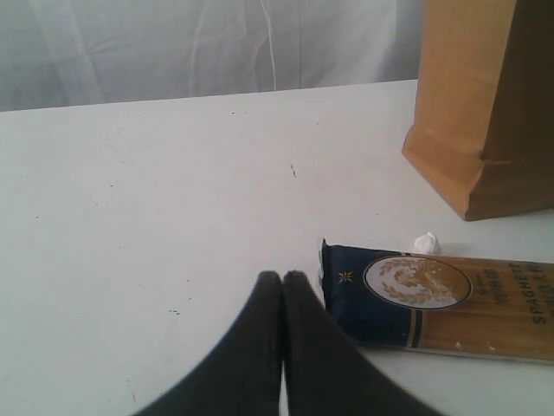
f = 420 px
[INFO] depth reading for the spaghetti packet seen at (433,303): 0.29 m
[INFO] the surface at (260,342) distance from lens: 0.08 m
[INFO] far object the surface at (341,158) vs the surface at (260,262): the surface at (341,158)
